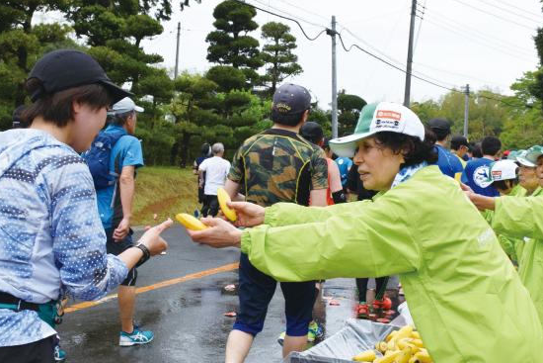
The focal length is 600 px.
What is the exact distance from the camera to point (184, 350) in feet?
17.4

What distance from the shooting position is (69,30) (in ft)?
55.3

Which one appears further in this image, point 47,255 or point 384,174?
point 384,174

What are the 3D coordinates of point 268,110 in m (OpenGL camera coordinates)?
(-0.17, 3.40, -28.65)

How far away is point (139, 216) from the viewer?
16895mm

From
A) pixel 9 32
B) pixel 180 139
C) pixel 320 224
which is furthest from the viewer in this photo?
pixel 180 139

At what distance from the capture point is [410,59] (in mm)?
28643

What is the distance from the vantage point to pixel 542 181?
4.32 metres

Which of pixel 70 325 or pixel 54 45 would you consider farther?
pixel 54 45

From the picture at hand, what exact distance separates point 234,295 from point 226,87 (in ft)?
64.1

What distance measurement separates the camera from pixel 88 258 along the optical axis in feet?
6.33

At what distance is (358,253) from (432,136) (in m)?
0.80

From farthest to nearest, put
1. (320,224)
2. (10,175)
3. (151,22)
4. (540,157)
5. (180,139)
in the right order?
(180,139) > (151,22) > (540,157) > (320,224) > (10,175)

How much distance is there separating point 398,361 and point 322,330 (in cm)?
283

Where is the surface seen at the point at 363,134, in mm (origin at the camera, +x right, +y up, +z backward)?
(379, 195, -2465)

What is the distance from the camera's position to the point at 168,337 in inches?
222

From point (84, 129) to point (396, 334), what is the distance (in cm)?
257

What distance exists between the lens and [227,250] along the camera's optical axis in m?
11.0

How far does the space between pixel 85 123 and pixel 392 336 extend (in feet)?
8.55

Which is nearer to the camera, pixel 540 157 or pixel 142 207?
pixel 540 157

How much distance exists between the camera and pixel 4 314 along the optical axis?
186 centimetres

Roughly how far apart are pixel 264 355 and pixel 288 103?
233 centimetres

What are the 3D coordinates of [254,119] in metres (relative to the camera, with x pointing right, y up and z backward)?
(-0.74, 2.66, -25.60)
